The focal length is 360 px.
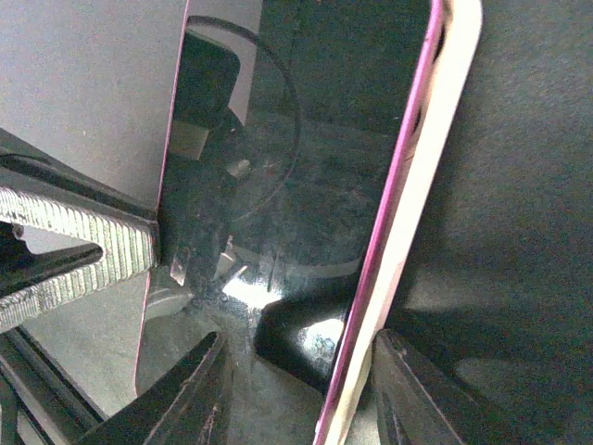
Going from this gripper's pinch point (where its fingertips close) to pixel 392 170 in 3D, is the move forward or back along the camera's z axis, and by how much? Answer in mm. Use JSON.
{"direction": "back", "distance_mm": 17}

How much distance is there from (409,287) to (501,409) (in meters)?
0.033

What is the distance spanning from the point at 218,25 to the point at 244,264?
0.068 meters

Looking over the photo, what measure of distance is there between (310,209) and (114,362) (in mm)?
146

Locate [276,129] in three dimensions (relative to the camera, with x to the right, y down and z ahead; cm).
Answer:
(-0.4, -2.4, 9.4)

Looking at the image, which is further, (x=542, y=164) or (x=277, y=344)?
(x=277, y=344)

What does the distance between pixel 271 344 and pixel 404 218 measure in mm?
49

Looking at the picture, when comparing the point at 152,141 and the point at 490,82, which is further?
the point at 152,141

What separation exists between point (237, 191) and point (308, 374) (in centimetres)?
5.2

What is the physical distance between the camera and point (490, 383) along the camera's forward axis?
83 mm

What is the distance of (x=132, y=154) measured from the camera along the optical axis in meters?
0.156

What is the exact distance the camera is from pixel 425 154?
0.260 feet

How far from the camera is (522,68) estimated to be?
7.6 cm

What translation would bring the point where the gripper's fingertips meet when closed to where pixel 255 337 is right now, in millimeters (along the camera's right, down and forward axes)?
(-13, -2, 5)

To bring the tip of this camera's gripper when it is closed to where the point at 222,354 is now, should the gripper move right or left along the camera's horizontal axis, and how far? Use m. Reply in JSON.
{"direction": "left", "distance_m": 0.019}

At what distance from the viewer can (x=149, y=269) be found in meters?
0.114

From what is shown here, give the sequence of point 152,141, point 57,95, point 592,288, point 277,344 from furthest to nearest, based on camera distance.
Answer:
1. point 57,95
2. point 152,141
3. point 277,344
4. point 592,288

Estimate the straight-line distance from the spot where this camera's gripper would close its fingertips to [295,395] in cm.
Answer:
1.3

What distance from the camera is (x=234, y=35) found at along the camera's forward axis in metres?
0.100

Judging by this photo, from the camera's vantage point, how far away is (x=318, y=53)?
0.087m

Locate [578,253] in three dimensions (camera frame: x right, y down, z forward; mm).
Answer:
(58, 6, 72)

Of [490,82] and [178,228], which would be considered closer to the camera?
[490,82]

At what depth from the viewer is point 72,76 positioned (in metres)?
0.181

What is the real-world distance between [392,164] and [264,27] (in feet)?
0.168

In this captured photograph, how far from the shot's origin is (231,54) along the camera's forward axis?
101 millimetres

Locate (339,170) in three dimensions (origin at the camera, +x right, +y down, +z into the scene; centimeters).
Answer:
(1.1, -1.3, 8.5)

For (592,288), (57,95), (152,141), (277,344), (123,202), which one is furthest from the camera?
(57,95)
